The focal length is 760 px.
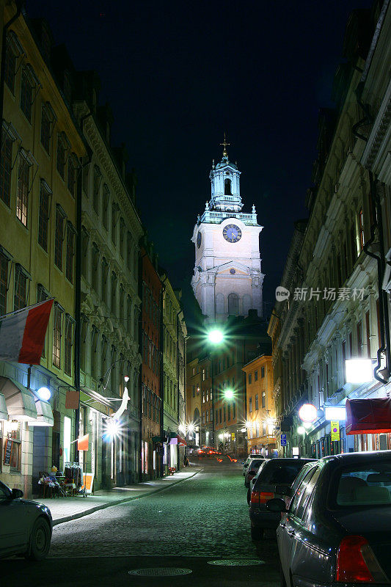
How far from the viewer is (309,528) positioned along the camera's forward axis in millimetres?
5895

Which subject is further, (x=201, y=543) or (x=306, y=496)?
(x=201, y=543)

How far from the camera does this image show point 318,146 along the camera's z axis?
39.8 m

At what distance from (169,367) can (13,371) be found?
47375 mm

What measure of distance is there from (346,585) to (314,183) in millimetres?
40525

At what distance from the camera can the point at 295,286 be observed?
2143 inches

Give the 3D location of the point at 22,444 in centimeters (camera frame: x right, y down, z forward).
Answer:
(-534, 465, 2352)

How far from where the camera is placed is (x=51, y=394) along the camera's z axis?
26375 mm

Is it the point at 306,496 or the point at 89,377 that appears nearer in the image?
the point at 306,496

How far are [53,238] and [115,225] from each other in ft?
45.1

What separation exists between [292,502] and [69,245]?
78.1 ft

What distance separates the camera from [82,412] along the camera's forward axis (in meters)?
32.1

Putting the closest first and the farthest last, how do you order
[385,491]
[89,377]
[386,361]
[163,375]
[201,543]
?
[385,491] < [201,543] < [386,361] < [89,377] < [163,375]

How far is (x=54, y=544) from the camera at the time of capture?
1412cm

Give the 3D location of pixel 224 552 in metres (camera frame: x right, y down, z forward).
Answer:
(0.50, 4.38, 12.91)

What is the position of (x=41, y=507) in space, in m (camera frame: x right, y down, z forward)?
(-2.39, 3.31, 11.80)

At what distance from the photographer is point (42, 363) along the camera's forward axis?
2531 centimetres

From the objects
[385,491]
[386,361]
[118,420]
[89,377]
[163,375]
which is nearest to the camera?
[385,491]

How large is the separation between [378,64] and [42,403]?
14724 millimetres

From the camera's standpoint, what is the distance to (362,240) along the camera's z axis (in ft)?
94.9

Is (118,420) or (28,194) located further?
(118,420)

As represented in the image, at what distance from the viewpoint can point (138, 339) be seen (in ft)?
161

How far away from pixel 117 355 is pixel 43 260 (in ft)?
50.7
